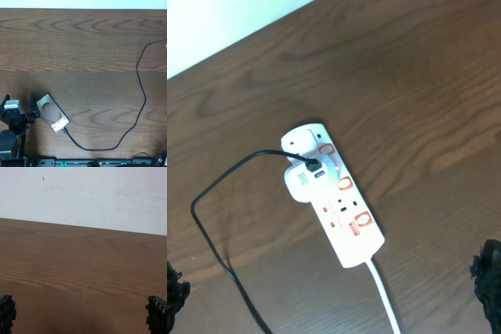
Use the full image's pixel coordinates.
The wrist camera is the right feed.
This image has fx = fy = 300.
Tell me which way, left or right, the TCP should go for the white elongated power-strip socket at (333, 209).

The answer is right.

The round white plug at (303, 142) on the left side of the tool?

Yes.

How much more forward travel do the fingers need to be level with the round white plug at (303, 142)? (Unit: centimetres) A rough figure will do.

Around 33 cm forward.

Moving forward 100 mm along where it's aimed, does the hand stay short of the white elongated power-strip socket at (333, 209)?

Yes.

